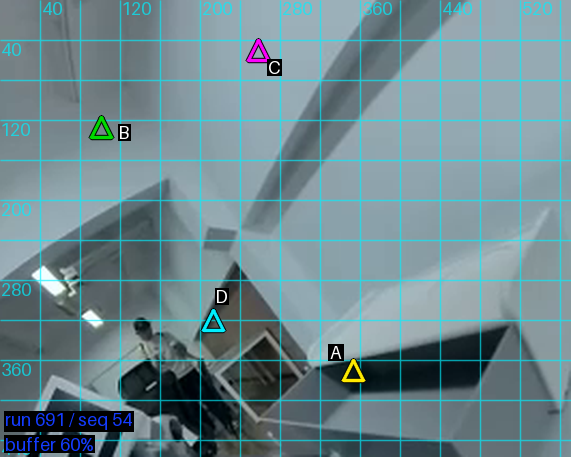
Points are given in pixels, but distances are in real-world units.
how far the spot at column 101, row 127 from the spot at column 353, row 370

About 255 centimetres.

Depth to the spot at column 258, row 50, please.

About 141 centimetres.

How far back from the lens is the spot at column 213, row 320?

About 443 centimetres.

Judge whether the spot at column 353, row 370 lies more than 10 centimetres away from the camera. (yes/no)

Yes.

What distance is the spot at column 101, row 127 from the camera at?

About 228 centimetres.

